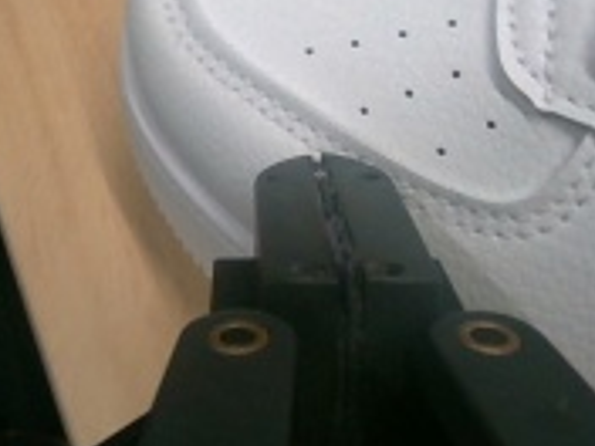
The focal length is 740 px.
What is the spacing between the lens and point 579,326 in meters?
0.10

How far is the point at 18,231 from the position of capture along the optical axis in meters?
0.17

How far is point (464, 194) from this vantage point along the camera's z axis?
0.10 m

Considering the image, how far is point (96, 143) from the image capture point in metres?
0.17

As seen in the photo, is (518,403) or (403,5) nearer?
(518,403)

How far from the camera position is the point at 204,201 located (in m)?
0.13

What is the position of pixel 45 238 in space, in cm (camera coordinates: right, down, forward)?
(-5.7, 0.3, 16.4)

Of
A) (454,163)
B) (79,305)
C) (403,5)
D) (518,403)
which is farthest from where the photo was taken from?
(79,305)

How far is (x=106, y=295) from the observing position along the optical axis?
0.512 feet

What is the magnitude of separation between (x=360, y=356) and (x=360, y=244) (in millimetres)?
14

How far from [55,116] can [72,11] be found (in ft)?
0.12

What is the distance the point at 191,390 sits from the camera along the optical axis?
0.217ft

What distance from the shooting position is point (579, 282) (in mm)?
115

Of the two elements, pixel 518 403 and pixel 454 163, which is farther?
pixel 454 163

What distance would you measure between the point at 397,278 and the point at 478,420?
22 mm

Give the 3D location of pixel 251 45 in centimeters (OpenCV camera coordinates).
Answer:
(-0.9, -3.3, 13.4)

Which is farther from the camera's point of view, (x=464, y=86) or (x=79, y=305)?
(x=79, y=305)

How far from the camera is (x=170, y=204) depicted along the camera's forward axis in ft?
0.50

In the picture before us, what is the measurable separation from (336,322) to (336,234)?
0.043 ft

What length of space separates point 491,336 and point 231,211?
0.205 ft

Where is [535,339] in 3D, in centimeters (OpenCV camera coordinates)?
(2.3, 1.1, 7.4)

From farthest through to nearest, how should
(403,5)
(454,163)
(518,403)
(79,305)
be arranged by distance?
(79,305)
(403,5)
(454,163)
(518,403)
